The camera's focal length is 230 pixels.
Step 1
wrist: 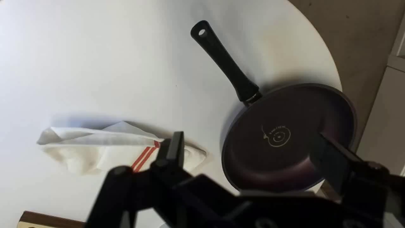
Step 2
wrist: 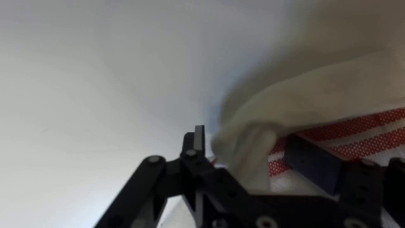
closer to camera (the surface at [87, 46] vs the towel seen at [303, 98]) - The towel seen at [303, 98].
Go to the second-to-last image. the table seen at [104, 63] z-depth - 423 millimeters.
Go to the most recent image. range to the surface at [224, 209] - 83 millimeters.
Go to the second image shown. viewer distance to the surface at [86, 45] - 194 millimeters.
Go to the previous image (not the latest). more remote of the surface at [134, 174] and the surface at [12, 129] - The surface at [12, 129].
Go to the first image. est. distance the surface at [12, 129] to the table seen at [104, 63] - 232 millimeters.
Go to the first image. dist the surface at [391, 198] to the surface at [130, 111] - 438 millimeters.
